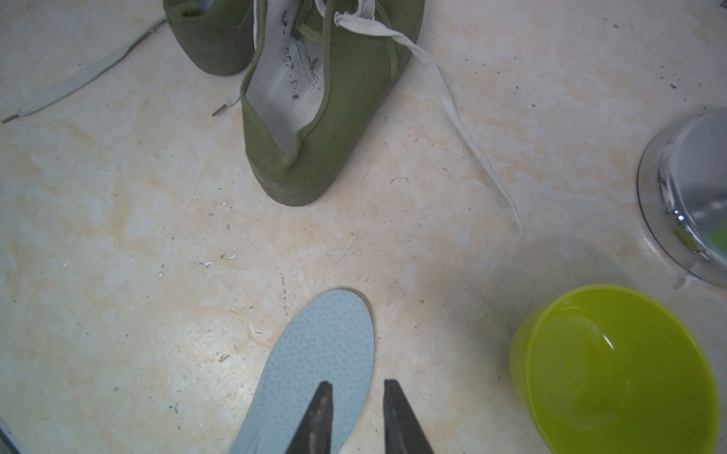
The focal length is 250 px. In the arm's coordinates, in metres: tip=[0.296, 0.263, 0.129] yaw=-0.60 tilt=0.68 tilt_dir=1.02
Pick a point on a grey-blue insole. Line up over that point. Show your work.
Grey-blue insole: at (324, 345)
Where the gripper would land: (366, 339)
Error right in the image ≈ -0.034 m
Error up in the image ≈ -0.005 m
Image right, in the arm's axes = (cos(yaw), sin(yaw)) = (cos(-0.60), sin(-0.60)) = (0.825, -0.565)
Image up, in the arm's axes = (-sin(yaw), cos(yaw)) = (0.565, 0.825)
Move = error right * image right + error up * image up = -0.034 * (0.825, -0.565) + (-0.005) * (0.565, 0.825) = (-0.031, 0.015) m
Target = tip + move = (0.296, 0.263) + (-0.031, 0.015) = (0.265, 0.278) m
Length of the move = sqrt((-0.031)^2 + 0.015^2) = 0.034 m
Lined up to begin with (within 0.02 m)? 0.034 >= 0.02, so no
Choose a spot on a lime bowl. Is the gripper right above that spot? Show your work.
Lime bowl: at (612, 374)
Where the gripper would land: (366, 339)
Error right in the image ≈ 0.183 m
Error up in the image ≈ -0.020 m
Image right, in the arm's axes = (cos(yaw), sin(yaw)) = (cos(-0.60), sin(-0.60)) = (0.825, -0.565)
Image up, in the arm's axes = (-sin(yaw), cos(yaw)) = (0.565, 0.825)
Move = error right * image right + error up * image up = 0.183 * (0.825, -0.565) + (-0.020) * (0.565, 0.825) = (0.140, -0.120) m
Target = tip + move = (0.296, 0.263) + (0.140, -0.120) = (0.436, 0.143) m
Length of the move = sqrt(0.140^2 + (-0.120)^2) = 0.184 m
Lined up (within 0.02 m)? 0.184 >= 0.02, so no
